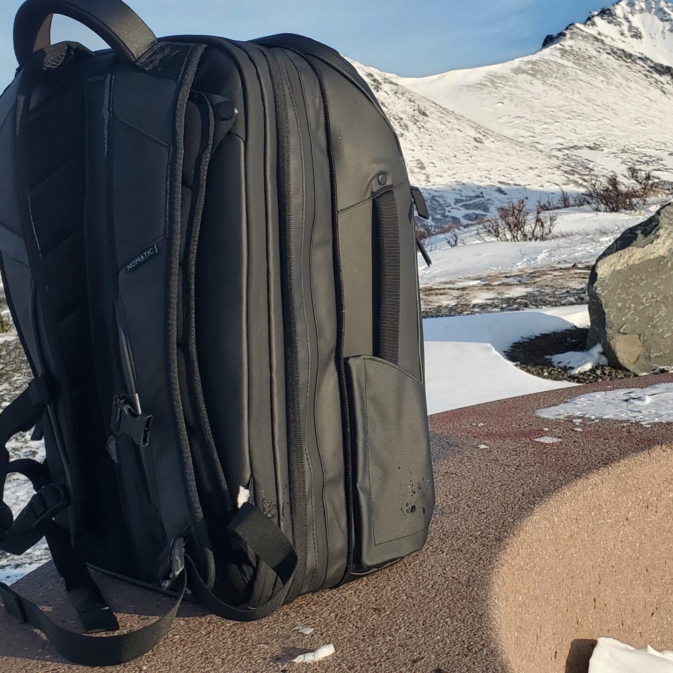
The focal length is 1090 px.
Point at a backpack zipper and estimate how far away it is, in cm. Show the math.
Pixel: (292, 328)
Endpoints: (269, 52), (301, 589)
Size in the image = sqrt((301 - 269)^2 + (589 - 52)^2) = 538 px
Real size ≈ 45.1 cm
Depth = focal length * real size / size in the image = 1090 * 45.1 / 538 = 91.4 cm
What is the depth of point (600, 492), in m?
1.174
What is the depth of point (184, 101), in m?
0.888
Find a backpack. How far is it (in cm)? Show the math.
Pixel: (200, 321)
Endpoints: (177, 39), (228, 615)
Size in the image = sqrt((228 - 177)^2 + (615 - 39)^2) = 578 px
Real size ≈ 49.5 cm
Depth = focal length * real size / size in the image = 1090 * 49.5 / 578 = 93.3 cm
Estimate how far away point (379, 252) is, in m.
0.971
